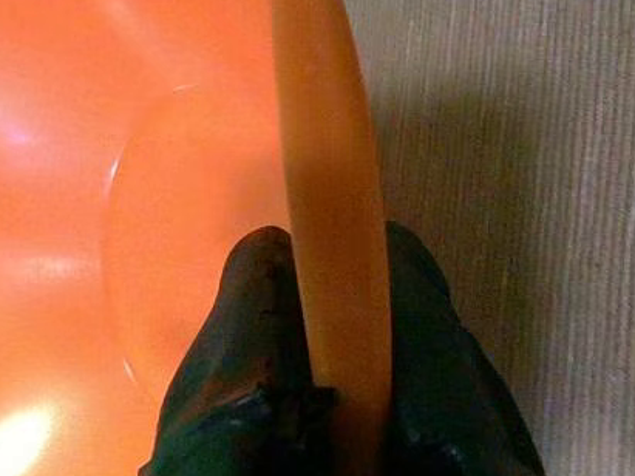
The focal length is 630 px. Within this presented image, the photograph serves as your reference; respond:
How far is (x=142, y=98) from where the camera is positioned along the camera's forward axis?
0.564 ft

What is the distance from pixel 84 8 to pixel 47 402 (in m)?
0.123

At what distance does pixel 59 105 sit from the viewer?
0.599ft

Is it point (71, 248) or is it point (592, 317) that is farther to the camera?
point (71, 248)

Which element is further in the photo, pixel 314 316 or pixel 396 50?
pixel 396 50

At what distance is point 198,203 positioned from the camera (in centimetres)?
15.9

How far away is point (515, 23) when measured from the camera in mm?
123

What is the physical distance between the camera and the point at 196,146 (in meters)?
0.160

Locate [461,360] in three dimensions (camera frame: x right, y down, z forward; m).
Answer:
(0.015, 0.013, 0.068)

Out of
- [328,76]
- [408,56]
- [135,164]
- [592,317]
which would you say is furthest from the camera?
[135,164]

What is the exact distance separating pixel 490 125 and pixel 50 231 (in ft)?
0.464

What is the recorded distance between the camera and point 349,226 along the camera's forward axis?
0.063 meters

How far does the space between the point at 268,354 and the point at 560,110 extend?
0.079 meters

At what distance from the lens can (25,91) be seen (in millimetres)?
183

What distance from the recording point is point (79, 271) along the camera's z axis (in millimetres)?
195

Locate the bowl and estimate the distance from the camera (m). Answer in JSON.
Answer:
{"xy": [133, 147], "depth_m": 0.179}

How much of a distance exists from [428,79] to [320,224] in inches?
3.26

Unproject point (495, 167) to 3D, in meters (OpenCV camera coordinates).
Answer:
(0.034, -0.014, 0.122)
